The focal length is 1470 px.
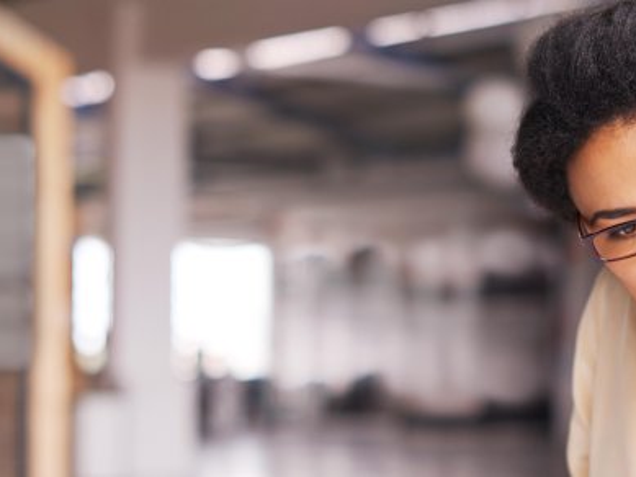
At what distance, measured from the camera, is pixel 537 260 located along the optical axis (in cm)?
1494

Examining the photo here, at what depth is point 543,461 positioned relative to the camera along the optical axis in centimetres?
1252

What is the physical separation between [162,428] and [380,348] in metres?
7.67

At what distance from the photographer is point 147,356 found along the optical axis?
9.53m

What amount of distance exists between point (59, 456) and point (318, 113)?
987 cm

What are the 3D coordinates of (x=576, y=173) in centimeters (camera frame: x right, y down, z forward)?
(26, -6, 144)

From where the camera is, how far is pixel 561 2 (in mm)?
9389

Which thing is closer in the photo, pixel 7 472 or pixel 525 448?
pixel 7 472

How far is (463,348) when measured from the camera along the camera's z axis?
15938 millimetres

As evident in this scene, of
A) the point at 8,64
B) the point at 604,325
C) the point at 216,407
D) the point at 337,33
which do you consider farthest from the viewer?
the point at 216,407

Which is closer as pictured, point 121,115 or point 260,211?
point 121,115

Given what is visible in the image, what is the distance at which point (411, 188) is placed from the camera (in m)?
17.0

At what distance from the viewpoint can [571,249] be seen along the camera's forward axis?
1355 centimetres

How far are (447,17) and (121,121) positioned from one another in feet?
9.01

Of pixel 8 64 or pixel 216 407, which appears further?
pixel 216 407

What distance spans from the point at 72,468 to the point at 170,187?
6.78ft

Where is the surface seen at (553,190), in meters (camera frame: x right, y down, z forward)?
(0.25, -0.05, 1.58)

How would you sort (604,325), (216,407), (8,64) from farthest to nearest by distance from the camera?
1. (216,407)
2. (8,64)
3. (604,325)

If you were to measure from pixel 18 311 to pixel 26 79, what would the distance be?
1.13 meters

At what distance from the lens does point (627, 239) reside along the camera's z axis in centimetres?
142

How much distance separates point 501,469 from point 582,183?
11.0m

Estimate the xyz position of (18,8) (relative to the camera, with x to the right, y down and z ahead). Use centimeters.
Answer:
(-185, -143, 936)

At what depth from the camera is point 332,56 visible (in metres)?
12.2
